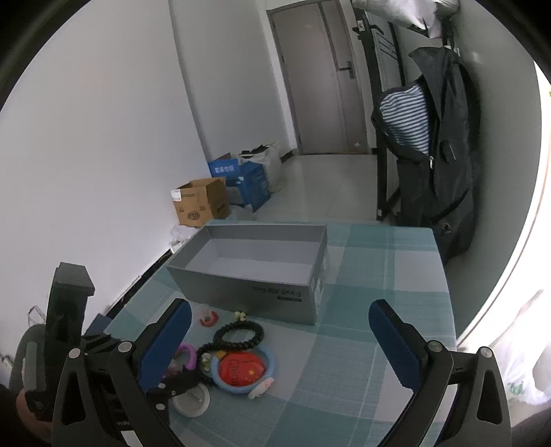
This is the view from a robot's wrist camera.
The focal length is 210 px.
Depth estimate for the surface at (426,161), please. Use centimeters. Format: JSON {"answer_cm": 29.6}
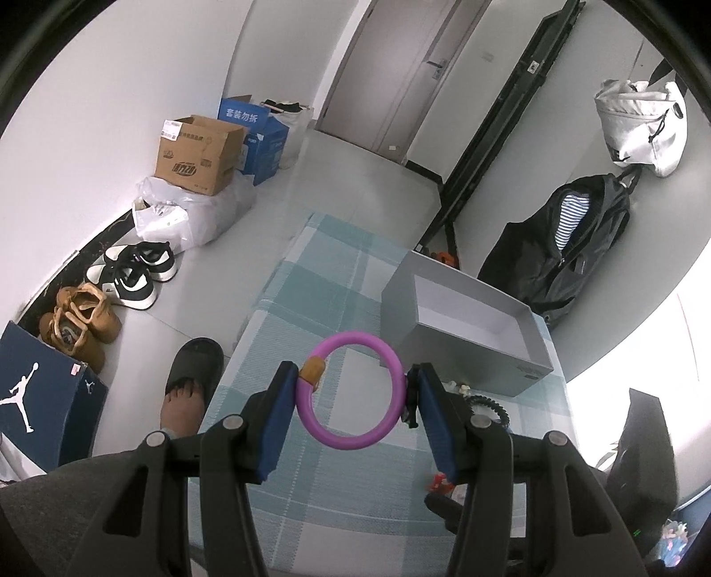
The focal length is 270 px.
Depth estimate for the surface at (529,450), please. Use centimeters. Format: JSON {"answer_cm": 6.1}
